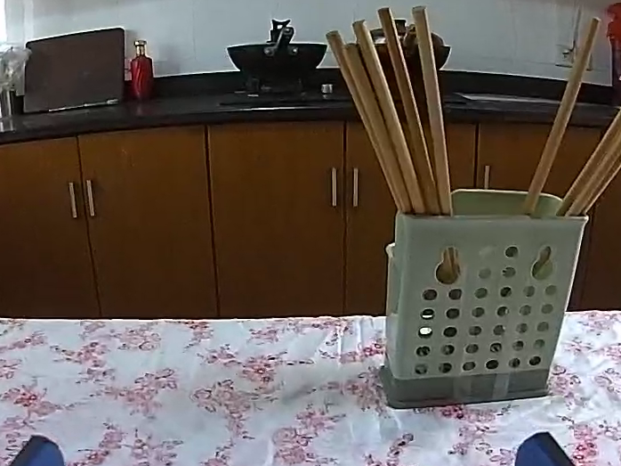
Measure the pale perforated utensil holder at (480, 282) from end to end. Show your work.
Physical size ~ 14.9 cm
Opposite edges: (478, 401), (488, 191)
Apparent size = sqrt((488 - 478)**2 + (401 - 191)**2) = 210 px
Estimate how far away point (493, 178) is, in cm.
142.5
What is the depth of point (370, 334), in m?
0.469
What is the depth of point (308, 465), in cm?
31.5
